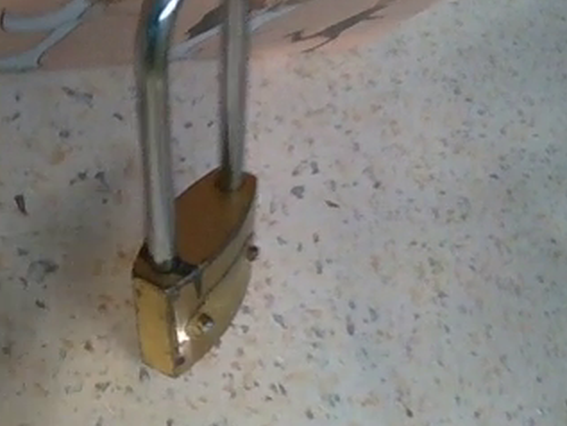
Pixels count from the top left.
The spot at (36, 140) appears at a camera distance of 4.8 inches.
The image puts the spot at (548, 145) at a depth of 10.9 inches.
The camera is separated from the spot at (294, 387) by 5.9 inches.
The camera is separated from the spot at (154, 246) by 4.0 inches.
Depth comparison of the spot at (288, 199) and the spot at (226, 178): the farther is the spot at (288, 199).
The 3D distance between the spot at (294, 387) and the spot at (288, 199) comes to 1.7 inches.
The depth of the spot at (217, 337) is 5.0 inches.
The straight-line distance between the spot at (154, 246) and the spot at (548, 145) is 8.4 inches.
